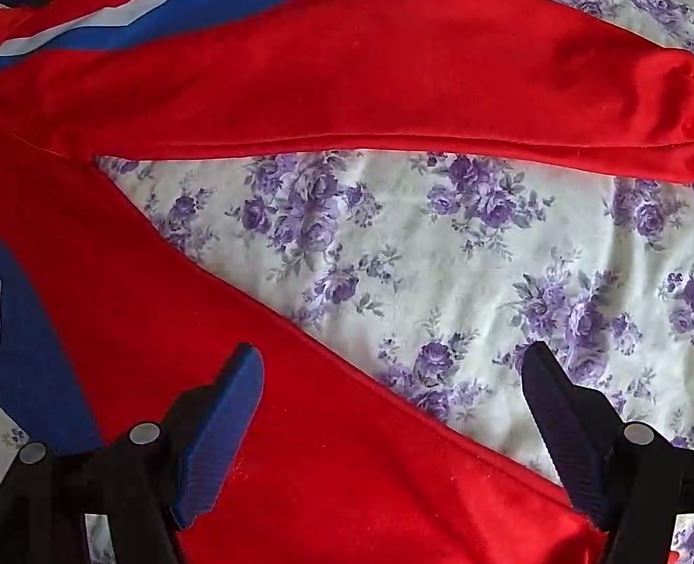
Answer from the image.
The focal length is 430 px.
Please compare the point at <259, 35> and the point at <207, 560> and say which is nearer to the camera. Reply in plain English.
Answer: The point at <207, 560> is closer.
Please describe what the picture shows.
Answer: The picture shows a red garment with blue and white sections spread over a white fabric printed with purple flowers, with a dark robotic gripper in the foreground.
i need the depth for the bedsheet seen at <461, 265>
Measure in cm. Reply in plain English.
Answer: 20.2 centimetres or so.
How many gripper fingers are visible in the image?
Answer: Two gripper fingers are visible.
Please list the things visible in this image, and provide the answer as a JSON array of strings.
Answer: ["red garment with blue and white sections", "white fabric with purple floral print", "two black gripper fingers"]
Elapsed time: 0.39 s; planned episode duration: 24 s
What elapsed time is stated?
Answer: 0.39 s
distance from the point at <443, 23> to the bedsheet seen at <461, 265>? Measure in cm. Reply in plain English.
Answer: 14.3 centimetres
